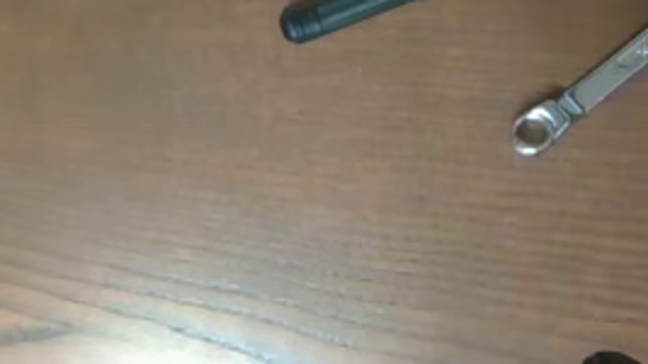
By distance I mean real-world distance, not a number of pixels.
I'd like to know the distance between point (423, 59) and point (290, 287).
about 10.9 centimetres
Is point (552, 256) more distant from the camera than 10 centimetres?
yep
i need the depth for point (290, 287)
about 33.3 centimetres
